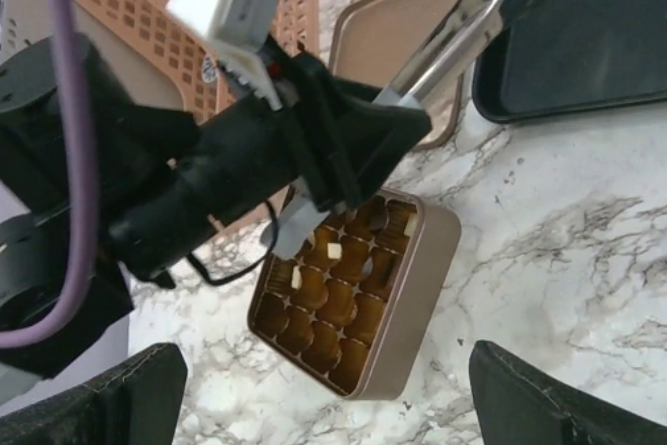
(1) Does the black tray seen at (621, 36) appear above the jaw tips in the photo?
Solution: yes
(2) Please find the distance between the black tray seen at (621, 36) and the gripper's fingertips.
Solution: around 37.4 cm
